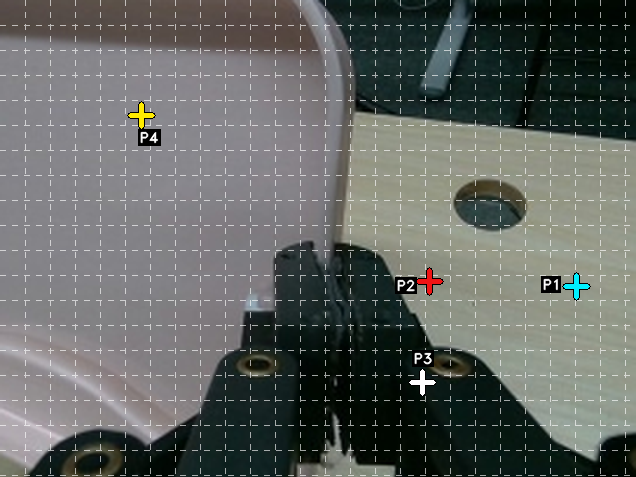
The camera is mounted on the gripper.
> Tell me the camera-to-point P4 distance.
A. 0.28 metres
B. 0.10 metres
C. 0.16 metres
C.
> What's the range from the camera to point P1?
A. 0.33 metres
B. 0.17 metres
A.
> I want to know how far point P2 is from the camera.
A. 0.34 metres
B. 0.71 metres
A.
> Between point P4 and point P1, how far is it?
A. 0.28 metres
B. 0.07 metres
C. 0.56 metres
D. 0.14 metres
A.
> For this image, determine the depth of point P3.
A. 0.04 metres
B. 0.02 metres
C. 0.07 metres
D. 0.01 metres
C.
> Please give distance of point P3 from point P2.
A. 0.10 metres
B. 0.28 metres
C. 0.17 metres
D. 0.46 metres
B.
